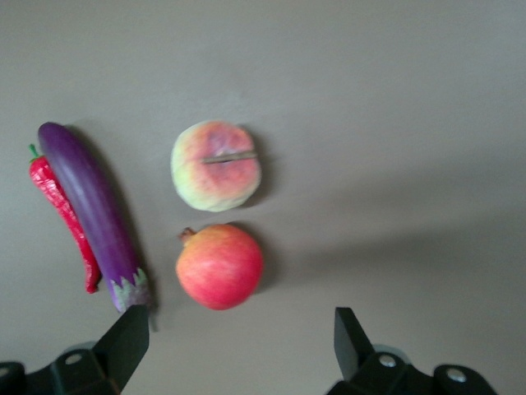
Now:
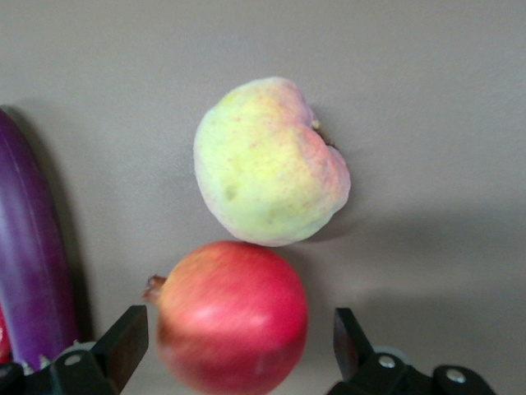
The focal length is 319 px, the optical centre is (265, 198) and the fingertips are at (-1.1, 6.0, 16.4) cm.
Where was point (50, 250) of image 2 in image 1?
[116, 215]
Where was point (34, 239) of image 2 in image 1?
[105, 209]
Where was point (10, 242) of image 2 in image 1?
[92, 212]
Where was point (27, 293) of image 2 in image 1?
[107, 241]
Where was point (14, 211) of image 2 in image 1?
[91, 193]
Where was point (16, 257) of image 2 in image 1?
[96, 221]
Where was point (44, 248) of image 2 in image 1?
[112, 214]
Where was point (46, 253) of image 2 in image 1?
[113, 216]
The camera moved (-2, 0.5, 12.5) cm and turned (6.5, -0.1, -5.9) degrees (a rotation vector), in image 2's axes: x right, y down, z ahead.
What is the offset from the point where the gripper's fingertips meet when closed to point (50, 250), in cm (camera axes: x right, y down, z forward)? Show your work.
In image 1: (116, 215)
Lens distortion: small
Without the rotation = (116, 215) rotated by (-6.5, 0.1, 5.9) degrees = (112, 236)
Disparity in x = 112 - 50 = 62 px
Pixels from centre = 112 - 265 = -153 px
Depth = (focal length · move right - pixels from centre · move ahead) / disparity = (319 · (-2) - (-153) · 12.5) / 62 = (-638 - (-1912.5)) / 62 = 1274.5 / 62 = 20.6 cm
Right of the camera ≈ -14.1 cm
Down from the camera ≈ 3.4 cm
From the fingertips = (right, down, depth) - fingertips = (-14.1, 3.4, 20.6) - (-1.1, 6.0, 16.4) = (-13.0, -2.6, 4.2) cm
Between the fingers? no
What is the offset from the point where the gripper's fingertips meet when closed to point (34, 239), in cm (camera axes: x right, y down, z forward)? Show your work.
In image 1: (105, 209)
Lens distortion: small
Without the rotation = (105, 209) rotated by (-6.5, 0.1, 5.9) degrees = (102, 229)
Disparity in x = 102 - 34 = 68 px
Pixels from centre = 102 - 265 = -163 px
Depth = (focal length · move right - pixels from centre · move ahead) / disparity = (319 · (-2) - (-163) · 12.5) / 68 = (-638 - (-2037.5)) / 68 = 1399.5 / 68 = 20.6 cm
Right of the camera ≈ -15.1 cm
Down from the camera ≈ 2.7 cm
From the fingertips = (right, down, depth) - fingertips = (-15.1, 2.7, 20.6) - (-1.1, 6.0, 16.4) = (-14.0, -3.3, 4.2) cm
Between the fingers? no
